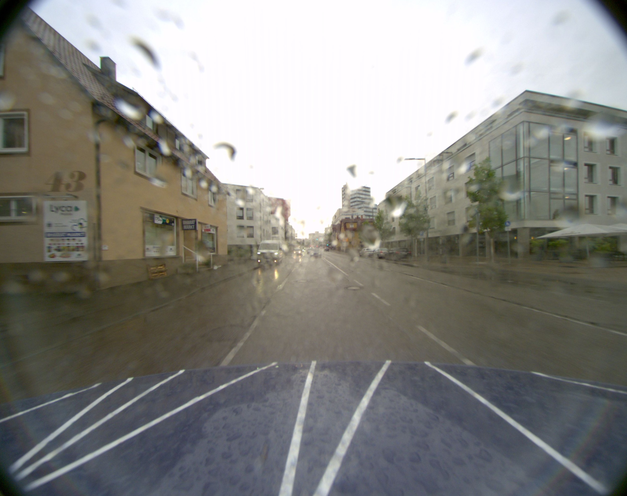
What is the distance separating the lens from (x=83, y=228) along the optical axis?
8.04 m

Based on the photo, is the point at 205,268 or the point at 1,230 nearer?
the point at 1,230

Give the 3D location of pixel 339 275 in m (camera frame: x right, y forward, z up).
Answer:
(1.47, 13.26, -1.47)

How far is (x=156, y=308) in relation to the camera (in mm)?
6721

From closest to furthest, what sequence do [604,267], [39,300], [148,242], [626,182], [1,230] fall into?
[39,300], [1,230], [148,242], [604,267], [626,182]

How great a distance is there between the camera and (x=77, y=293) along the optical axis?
800 centimetres

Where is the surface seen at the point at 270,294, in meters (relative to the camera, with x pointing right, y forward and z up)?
(-1.63, 8.17, -1.65)

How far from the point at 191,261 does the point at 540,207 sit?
110 ft

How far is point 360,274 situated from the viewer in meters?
13.5

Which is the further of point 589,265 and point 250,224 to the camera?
point 250,224

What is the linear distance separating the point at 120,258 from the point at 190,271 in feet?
13.1

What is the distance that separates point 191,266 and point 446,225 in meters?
31.2

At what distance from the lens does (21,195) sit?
8.00 meters

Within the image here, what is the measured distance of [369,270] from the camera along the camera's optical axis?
1595 centimetres

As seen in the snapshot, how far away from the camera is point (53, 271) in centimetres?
793

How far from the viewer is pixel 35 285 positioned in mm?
8063

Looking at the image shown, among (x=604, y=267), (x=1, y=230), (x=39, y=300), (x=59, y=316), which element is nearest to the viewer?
(x=59, y=316)

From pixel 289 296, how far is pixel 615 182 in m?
36.0

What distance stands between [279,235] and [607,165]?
57609 millimetres

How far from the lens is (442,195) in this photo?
31.2m

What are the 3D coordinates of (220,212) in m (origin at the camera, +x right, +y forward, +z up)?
(-8.36, 19.42, 3.36)

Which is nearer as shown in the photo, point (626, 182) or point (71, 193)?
point (71, 193)

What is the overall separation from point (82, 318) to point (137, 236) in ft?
17.9
